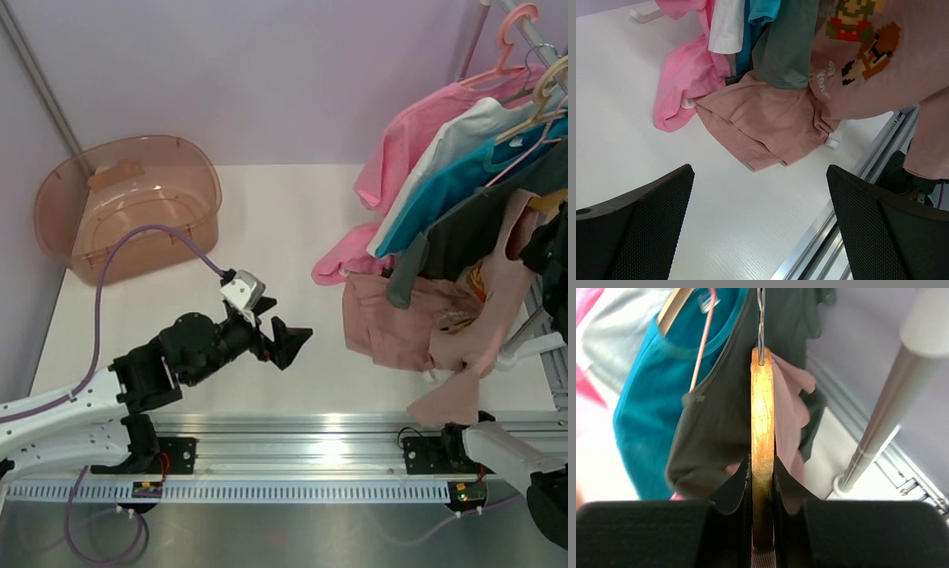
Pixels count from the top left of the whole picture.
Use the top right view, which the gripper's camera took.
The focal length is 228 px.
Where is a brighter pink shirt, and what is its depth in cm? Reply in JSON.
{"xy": [686, 76], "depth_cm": 42.9}
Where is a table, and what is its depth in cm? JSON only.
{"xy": [622, 134], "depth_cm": 40.7}
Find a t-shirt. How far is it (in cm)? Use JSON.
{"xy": [771, 122], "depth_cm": 49.9}
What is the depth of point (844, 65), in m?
0.381
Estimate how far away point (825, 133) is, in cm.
50.0
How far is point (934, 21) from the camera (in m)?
0.251
